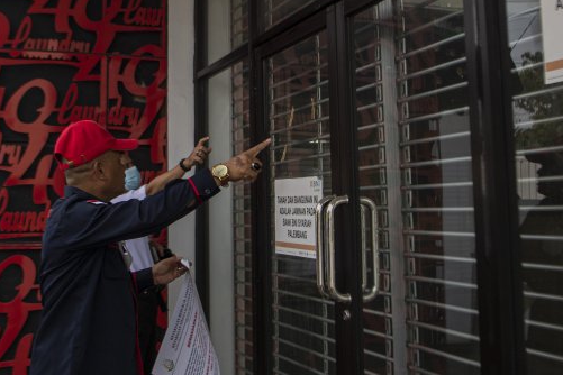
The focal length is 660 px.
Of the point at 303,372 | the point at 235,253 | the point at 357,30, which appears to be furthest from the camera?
the point at 235,253

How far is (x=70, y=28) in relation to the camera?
4864 millimetres

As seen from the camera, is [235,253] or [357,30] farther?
[235,253]

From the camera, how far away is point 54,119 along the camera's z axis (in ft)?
15.6

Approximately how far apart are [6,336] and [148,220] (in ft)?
8.74

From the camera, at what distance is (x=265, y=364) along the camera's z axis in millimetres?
3636

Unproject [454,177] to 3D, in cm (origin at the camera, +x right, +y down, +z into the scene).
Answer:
(61, -3, 226)

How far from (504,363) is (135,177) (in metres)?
3.00

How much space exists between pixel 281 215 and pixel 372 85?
0.97m

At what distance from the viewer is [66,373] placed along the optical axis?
240 centimetres

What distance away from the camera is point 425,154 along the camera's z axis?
8.02ft

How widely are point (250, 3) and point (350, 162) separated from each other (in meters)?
1.60

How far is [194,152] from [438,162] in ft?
4.85

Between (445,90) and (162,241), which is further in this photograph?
(162,241)

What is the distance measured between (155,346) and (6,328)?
38.7 inches

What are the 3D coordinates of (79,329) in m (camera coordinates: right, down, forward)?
(-0.73, 0.51, 2.45)

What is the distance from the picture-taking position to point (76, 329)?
245 centimetres

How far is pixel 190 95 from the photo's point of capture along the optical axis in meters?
5.00

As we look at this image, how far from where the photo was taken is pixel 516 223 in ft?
6.31

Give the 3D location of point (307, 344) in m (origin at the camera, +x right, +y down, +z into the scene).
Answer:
(0.13, 0.80, 3.37)

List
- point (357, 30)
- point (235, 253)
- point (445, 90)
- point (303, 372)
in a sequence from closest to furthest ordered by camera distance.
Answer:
point (445, 90) → point (357, 30) → point (303, 372) → point (235, 253)

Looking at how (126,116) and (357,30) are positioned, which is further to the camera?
(126,116)

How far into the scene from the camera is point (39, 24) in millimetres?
4830
